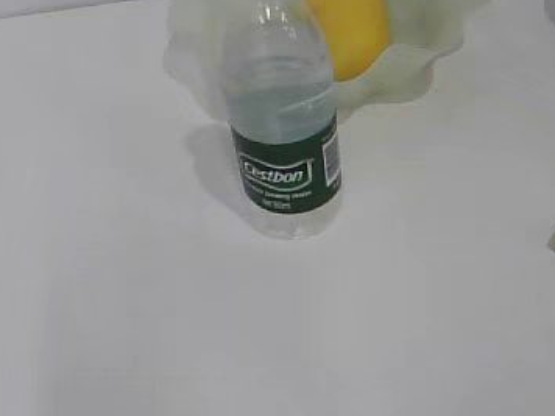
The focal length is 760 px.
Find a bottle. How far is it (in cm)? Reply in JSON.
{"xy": [276, 74], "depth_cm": 37.9}
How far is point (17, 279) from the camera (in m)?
0.451
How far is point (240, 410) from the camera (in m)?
0.396
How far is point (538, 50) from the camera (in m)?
0.574
